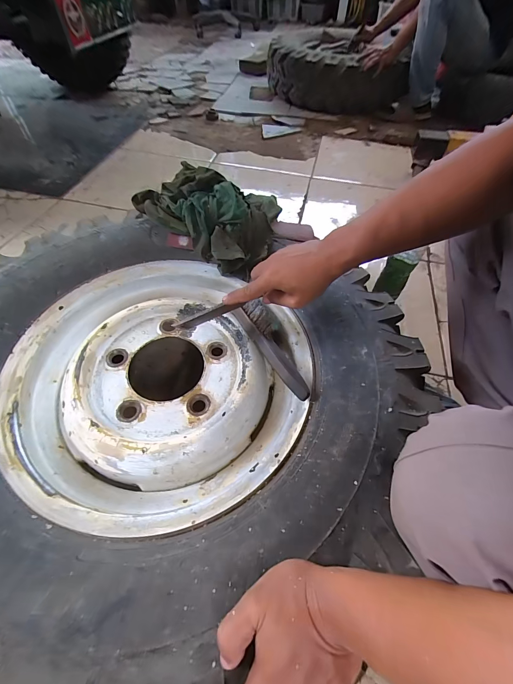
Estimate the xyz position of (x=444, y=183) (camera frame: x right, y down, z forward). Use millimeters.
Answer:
(187, -157, 295)

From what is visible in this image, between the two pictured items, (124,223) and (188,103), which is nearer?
(124,223)

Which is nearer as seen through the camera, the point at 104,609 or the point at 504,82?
the point at 104,609

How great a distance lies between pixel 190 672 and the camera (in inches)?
9.43

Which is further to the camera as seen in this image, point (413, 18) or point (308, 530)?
point (413, 18)

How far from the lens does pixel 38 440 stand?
0.401m

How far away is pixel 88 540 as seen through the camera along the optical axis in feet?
1.006

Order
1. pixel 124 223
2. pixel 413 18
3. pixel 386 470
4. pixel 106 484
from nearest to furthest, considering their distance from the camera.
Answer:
pixel 386 470 < pixel 106 484 < pixel 124 223 < pixel 413 18

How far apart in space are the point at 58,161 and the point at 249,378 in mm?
1222

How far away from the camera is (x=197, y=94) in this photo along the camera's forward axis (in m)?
1.624

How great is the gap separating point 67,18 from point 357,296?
113.8 centimetres

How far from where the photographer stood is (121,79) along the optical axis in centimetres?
174.8

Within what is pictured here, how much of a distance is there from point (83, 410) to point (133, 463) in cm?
10.3

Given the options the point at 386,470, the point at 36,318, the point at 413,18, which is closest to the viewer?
the point at 386,470

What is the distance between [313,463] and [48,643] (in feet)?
0.915

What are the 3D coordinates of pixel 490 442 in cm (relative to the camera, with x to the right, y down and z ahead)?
(13.8, 5.9, 17.6)

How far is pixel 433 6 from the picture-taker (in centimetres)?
114.7

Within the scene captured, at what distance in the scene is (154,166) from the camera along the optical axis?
3.854 ft

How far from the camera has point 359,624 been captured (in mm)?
199

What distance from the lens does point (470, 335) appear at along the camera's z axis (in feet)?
1.444

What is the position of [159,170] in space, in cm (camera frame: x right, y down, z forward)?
(-37.7, -66.7, 115.8)

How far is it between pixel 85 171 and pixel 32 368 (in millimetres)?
1013

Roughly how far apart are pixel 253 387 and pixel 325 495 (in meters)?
0.172
